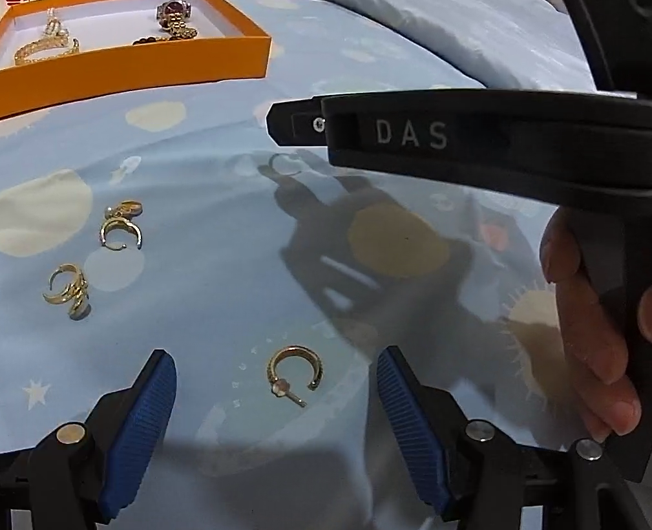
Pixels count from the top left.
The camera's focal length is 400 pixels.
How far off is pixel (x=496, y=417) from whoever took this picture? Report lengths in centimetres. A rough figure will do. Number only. 14
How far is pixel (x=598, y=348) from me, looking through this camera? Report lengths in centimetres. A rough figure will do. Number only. 10
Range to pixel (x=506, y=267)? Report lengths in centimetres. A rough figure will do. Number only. 19
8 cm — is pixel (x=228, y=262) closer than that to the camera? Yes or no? no
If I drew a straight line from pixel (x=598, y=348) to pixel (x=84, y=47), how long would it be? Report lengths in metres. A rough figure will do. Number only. 0.38
